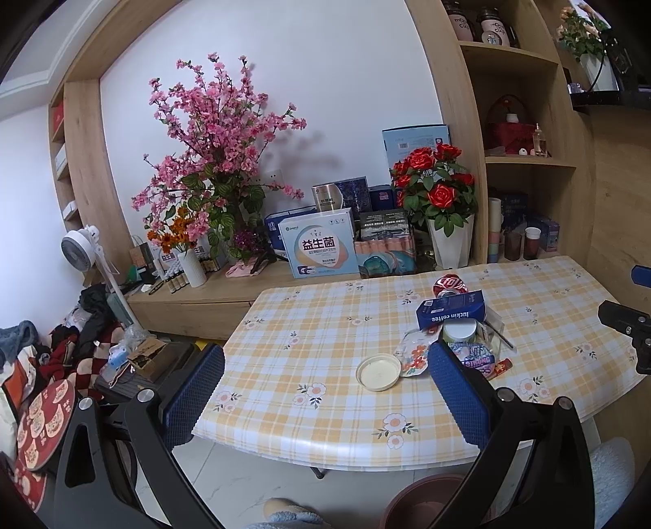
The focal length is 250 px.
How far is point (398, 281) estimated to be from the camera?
763mm

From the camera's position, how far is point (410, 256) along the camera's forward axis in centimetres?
77.4

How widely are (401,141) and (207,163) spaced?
797 millimetres

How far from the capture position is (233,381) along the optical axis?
52.4 centimetres

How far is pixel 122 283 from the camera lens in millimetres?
1380

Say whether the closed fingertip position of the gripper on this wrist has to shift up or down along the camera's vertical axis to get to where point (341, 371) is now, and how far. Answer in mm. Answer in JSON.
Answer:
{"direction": "down", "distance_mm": 176}

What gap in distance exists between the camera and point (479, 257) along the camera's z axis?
0.737 m

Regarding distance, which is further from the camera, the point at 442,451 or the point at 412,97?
the point at 412,97

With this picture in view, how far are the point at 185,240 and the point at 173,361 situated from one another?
0.577 m

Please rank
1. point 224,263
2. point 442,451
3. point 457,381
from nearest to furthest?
point 457,381 → point 442,451 → point 224,263

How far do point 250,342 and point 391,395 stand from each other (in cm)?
40.4

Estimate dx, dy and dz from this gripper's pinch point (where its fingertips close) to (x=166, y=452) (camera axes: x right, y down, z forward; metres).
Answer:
(-0.041, 0.013, -0.088)

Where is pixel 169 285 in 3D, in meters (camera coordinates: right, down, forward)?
(-0.845, 0.081, 1.181)

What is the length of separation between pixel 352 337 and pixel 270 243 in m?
0.749

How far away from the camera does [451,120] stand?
72.8cm

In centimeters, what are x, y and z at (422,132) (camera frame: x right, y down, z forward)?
(38.3, -53.6, 81.2)

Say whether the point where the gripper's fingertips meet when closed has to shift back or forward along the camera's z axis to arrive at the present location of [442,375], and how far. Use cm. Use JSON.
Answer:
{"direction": "back", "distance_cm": 3.7}

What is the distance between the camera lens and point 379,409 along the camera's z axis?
1.281 feet

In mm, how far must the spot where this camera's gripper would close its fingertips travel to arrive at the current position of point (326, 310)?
589

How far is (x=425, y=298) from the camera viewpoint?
0.652 metres

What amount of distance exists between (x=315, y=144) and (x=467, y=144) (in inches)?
25.44

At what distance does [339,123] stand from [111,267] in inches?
63.00

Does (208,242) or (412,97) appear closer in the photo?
(412,97)

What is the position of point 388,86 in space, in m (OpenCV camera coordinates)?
(0.271, -0.774, 0.818)

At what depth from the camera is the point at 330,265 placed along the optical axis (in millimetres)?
948

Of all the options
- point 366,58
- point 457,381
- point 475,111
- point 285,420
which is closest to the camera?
point 457,381

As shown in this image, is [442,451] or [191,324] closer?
[442,451]
